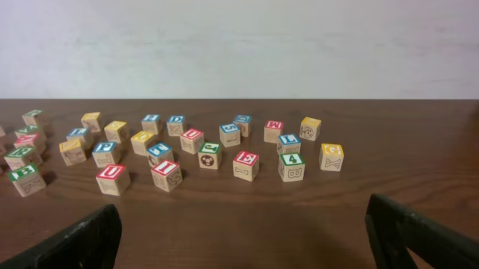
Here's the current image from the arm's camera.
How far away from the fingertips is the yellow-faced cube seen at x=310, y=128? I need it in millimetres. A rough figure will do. approx. 371 millimeters
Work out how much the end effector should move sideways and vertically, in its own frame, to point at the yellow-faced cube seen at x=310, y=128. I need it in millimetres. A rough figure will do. 130 millimeters to the right / 102 millimeters down
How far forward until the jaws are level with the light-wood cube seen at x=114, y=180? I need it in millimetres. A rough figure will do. approx. 195 millimeters
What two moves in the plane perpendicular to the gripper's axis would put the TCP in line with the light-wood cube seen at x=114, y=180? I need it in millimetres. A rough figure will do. 166 millimeters to the left / 121 millimeters down
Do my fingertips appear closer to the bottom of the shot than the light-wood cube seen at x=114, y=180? yes
